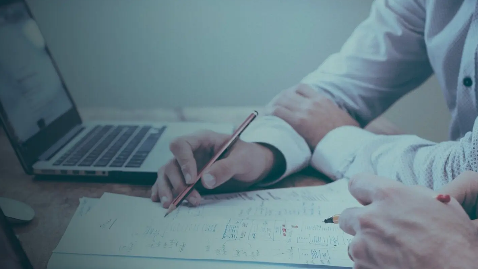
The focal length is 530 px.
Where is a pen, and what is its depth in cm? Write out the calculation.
Position in the image: (439, 198)
Endpoints: (323, 221), (450, 198)
Span in the image = √((450 - 323)² + (221 - 198)²) = 129 px
Actual span ≈ 12.8 cm
Depth = focal length · actual span / span in the image = 530 · 12.8 / 129 = 52.6 cm
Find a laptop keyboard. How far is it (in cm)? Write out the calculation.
Position in the image: (112, 146)
Endpoints: (54, 161), (166, 128)
Span in the image = √((166 - 54)² + (161 - 128)²) = 117 px
Actual span ≈ 17.8 cm
Depth = focal length · actual span / span in the image = 530 · 17.8 / 117 = 80.6 cm
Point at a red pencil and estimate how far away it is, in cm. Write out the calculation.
Position in the image: (211, 161)
Endpoints: (164, 216), (256, 112)
Span in the image = √((256 - 164)² + (216 - 112)²) = 139 px
Actual span ≈ 18.6 cm
Depth = focal length · actual span / span in the image = 530 · 18.6 / 139 = 70.9 cm
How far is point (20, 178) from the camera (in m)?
0.79
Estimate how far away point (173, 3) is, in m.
0.75
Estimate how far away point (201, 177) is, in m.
0.70
